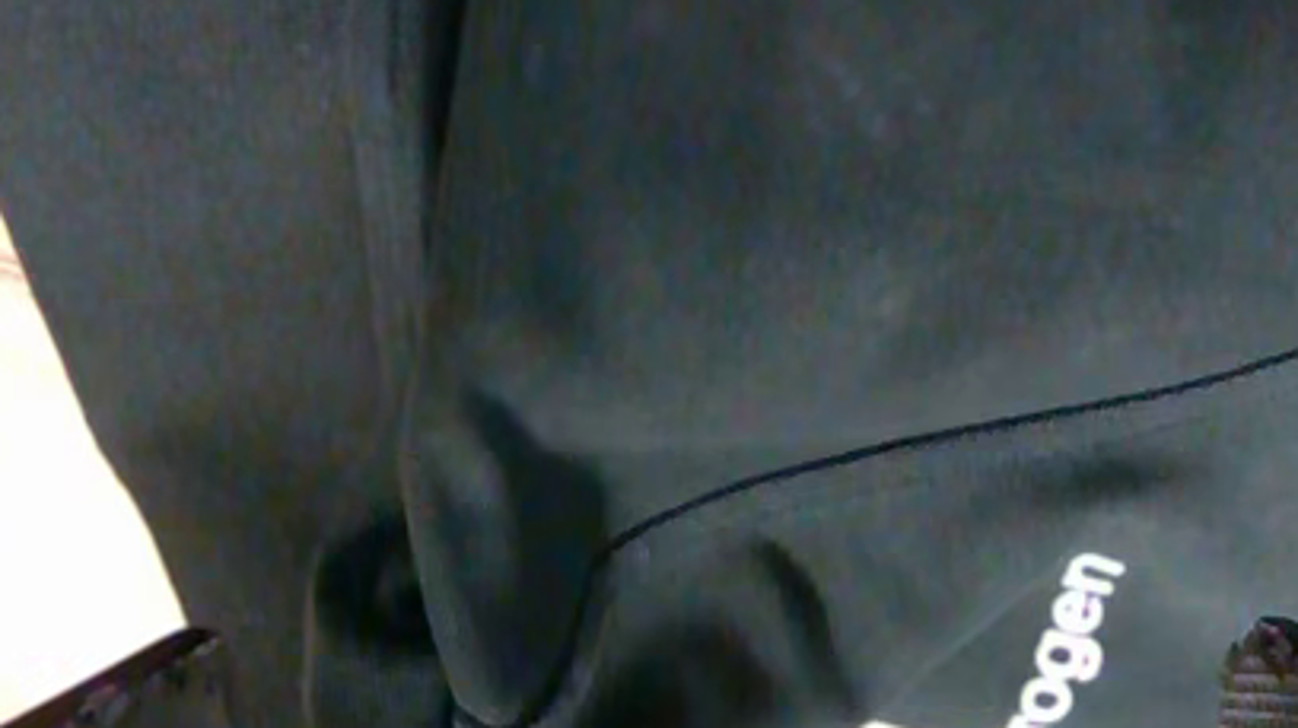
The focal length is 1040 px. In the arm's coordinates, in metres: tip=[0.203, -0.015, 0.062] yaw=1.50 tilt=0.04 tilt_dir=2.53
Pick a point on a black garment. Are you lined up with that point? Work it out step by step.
Black garment: pixel (784, 185)
Spot straight below the gripper: (719, 367)
Gap right in the image ≈ 0.009 m
Gap up in the image ≈ 0.026 m
Image right, in the arm's axes = (cos(yaw), sin(yaw)) = (cos(1.50), sin(1.50)) = (0.071, 0.997)
Image up, in the arm's axes = (-sin(yaw), cos(yaw)) = (-0.997, 0.071)
Move = gap right × image right + gap up × image up = 0.009 × (0.071, 0.997) + 0.026 × (-0.997, 0.071) = (-0.025, 0.011) m
Target = tip + move = (0.203, -0.015) + (-0.025, 0.011) = (0.178, -0.004) m
Distance to move = √((-0.025)² + 0.011²) = 0.027 m
Lined up (within 0.02 m)? 0.027 ≥ 0.02, so no
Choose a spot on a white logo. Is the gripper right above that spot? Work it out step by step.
White logo: pixel (1067, 650)
Spot straight below the gripper: (719, 367)
Gap right in the image ≈ 0.060 m
Gap up in the image ≈ -0.054 m
Image right, in the arm's axes = (cos(yaw), sin(yaw)) = (cos(1.50), sin(1.50)) = (0.071, 0.997)
Image up, in the arm's axes = (-sin(yaw), cos(yaw)) = (-0.997, 0.071)
Move = gap right × image right + gap up × image up = 0.060 × (0.071, 0.997) + (-0.054) × (-0.997, 0.071) = (0.058, 0.056) m
Target = tip + move = (0.203, -0.015) + (0.058, 0.056) = (0.261, 0.041) m
Distance to move = √(0.058² + 0.056²) = 0.081 m
Lined up (within 0.02 m)? 0.081 ≥ 0.02, so no
